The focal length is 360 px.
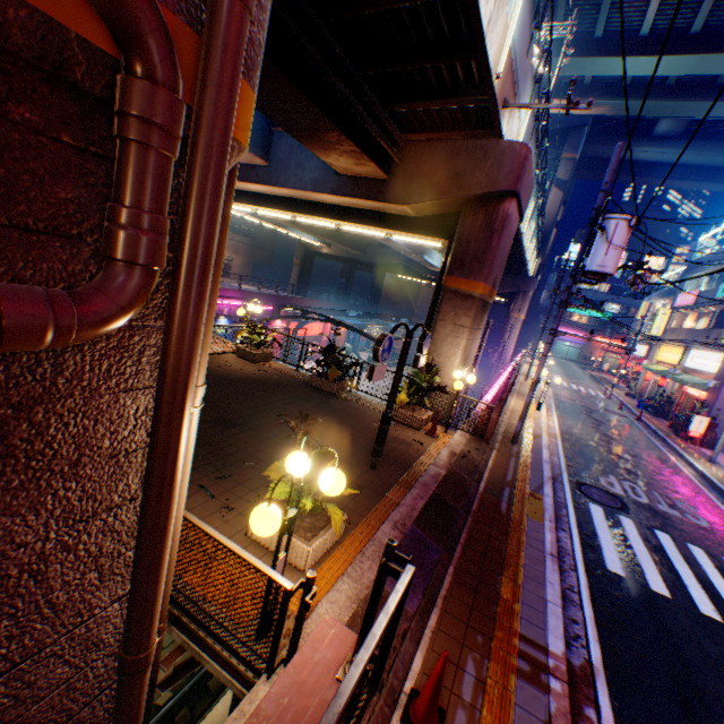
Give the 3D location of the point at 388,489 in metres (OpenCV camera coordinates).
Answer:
(0.56, 2.66, 7.58)

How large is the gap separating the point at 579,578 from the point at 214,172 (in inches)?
342

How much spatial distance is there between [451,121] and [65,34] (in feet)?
40.3

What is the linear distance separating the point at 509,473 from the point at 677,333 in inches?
1134

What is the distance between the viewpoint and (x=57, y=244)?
5.28 ft

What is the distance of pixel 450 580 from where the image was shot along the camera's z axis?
573 cm

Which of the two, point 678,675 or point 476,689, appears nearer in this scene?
point 476,689

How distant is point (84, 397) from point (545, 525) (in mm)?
8964

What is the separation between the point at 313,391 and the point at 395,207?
7135 millimetres

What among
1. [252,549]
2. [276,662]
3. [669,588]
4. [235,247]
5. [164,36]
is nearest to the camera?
[164,36]

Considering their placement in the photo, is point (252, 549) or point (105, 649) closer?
point (105, 649)

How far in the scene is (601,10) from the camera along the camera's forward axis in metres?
23.2

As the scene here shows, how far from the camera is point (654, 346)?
3338 centimetres

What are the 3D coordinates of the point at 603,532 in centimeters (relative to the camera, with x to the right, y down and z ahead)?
(588, 414, 881)

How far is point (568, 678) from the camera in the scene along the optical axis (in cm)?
480

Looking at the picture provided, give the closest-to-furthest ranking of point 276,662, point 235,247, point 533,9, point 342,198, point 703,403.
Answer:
point 276,662, point 342,198, point 703,403, point 533,9, point 235,247

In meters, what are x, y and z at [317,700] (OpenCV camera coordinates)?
(-0.34, 2.59, 2.77)

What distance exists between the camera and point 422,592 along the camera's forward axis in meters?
5.28

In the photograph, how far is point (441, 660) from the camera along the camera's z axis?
3596 millimetres

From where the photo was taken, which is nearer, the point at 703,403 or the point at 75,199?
the point at 75,199

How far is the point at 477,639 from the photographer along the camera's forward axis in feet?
15.8

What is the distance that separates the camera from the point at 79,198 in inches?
64.1

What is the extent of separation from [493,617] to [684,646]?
3.51 m
